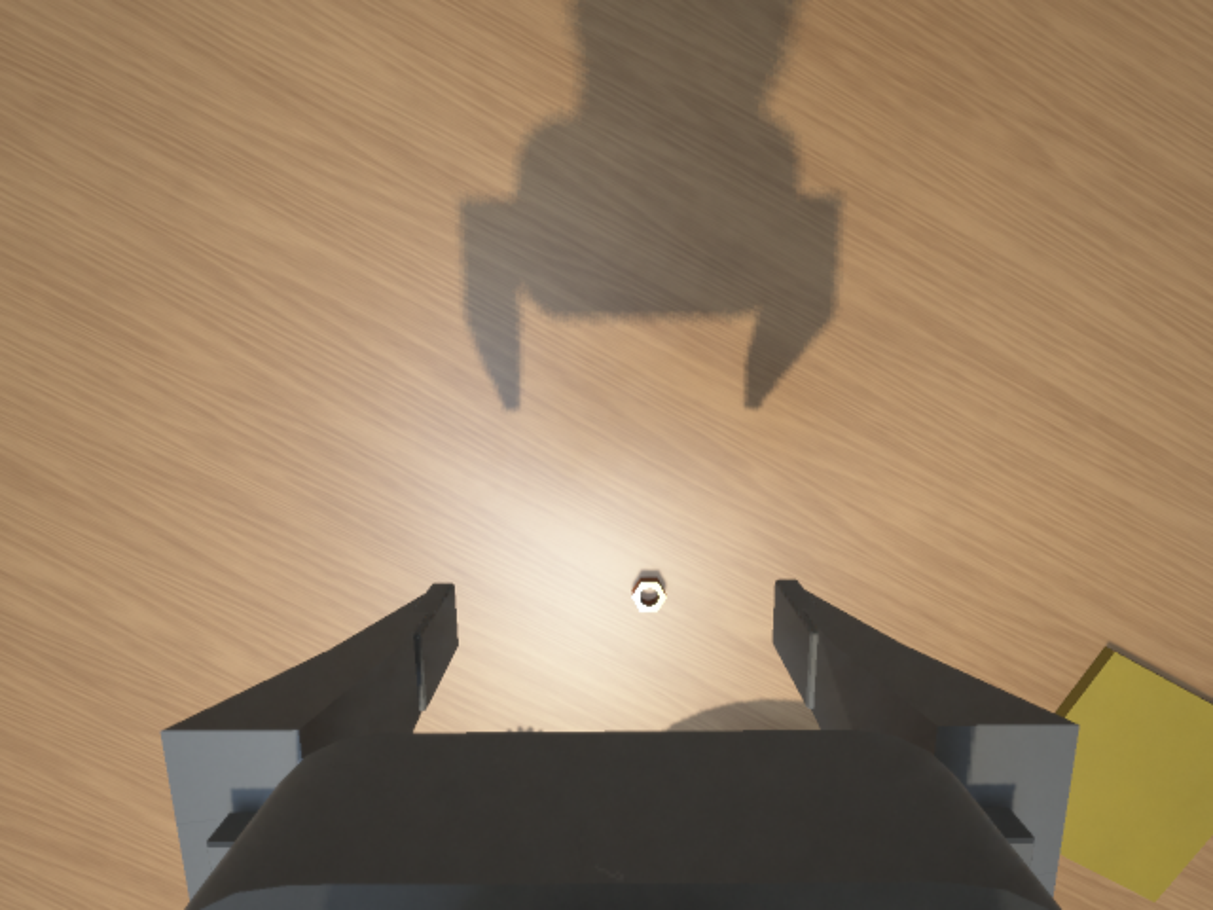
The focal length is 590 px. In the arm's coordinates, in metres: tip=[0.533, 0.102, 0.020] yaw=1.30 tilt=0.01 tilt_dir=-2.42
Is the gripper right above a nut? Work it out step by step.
Nut: pixel (649, 603)
Where the gripper would land: (615, 514)
Gap right in the image: about 0.014 m
Gap up in the image: about -0.040 m
Image right, in the arm's axes = (cos(yaw), sin(yaw)) = (cos(1.30), sin(1.30)) = (0.267, 0.964)
Image up, in the arm's axes = (-sin(yaw), cos(yaw)) = (-0.964, 0.267)
Move = gap right * image right + gap up * image up = 0.014 * (0.267, 0.964) + (-0.040) * (-0.964, 0.267) = (0.042, 0.003) m
Target = tip + move = (0.533, 0.102) + (0.042, 0.003) = (0.575, 0.105) m
Length of the move = sqrt(0.042^2 + 0.003^2) = 0.042 m
Lined up (within 0.02 m)? 0.042 >= 0.02, so no
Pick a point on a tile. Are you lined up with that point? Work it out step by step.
Tile: pixel (1138, 776)
Where the gripper would land: (615, 514)
Gap right in the image: about 0.235 m
Gap up in the image: about -0.124 m
Image right, in the arm's axes = (cos(yaw), sin(yaw)) = (cos(1.30), sin(1.30)) = (0.267, 0.964)
Image up, in the arm's axes = (-sin(yaw), cos(yaw)) = (-0.964, 0.267)
Move = gap right * image right + gap up * image up = 0.235 * (0.267, 0.964) + (-0.124) * (-0.964, 0.267) = (0.182, 0.193) m
Target = tip + move = (0.533, 0.102) + (0.182, 0.193) = (0.715, 0.295) m
Length of the move = sqrt(0.182^2 + 0.193^2) = 0.265 m
Lined up (within 0.02 m)? 0.265 >= 0.02, so no
